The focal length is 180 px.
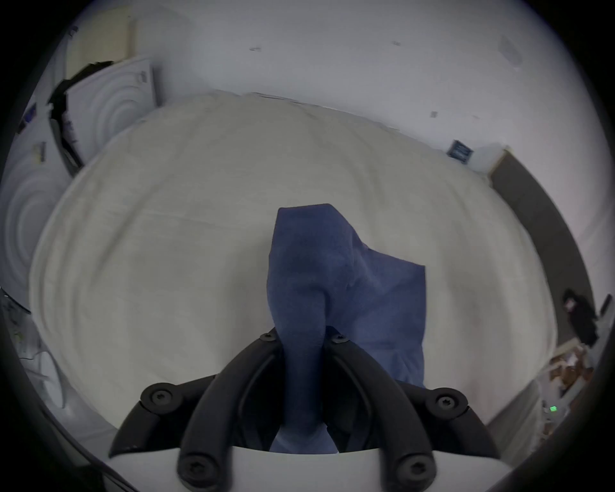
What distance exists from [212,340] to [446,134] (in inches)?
52.29

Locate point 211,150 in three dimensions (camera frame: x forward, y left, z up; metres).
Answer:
(0.322, 0.208, 0.207)

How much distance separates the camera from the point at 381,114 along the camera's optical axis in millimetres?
751

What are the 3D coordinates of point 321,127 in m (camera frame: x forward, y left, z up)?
(0.481, -0.042, 0.365)

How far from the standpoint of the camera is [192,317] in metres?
0.165

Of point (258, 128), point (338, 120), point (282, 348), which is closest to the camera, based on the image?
point (282, 348)

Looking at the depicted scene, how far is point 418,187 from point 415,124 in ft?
2.346

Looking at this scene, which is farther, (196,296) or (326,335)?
(196,296)

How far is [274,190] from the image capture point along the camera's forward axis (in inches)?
11.18

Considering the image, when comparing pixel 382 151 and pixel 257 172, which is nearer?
pixel 257 172

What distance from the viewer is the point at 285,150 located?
35.8 cm

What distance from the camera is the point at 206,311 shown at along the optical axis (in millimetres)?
173

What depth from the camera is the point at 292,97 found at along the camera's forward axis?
2.396 ft

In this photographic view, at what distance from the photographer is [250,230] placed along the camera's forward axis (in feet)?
0.777

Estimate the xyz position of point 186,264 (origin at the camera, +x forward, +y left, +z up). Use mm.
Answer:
(194, 150, -22)

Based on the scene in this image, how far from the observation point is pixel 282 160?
1.090ft

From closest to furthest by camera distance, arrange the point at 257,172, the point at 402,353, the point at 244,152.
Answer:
1. the point at 402,353
2. the point at 257,172
3. the point at 244,152

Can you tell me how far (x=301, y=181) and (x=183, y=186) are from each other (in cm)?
21.0

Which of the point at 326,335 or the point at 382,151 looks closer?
the point at 326,335

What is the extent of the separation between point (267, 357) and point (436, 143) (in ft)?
4.167

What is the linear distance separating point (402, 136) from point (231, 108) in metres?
0.750

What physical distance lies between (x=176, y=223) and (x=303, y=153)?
0.286 metres

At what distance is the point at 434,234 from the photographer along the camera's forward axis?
30.7 cm
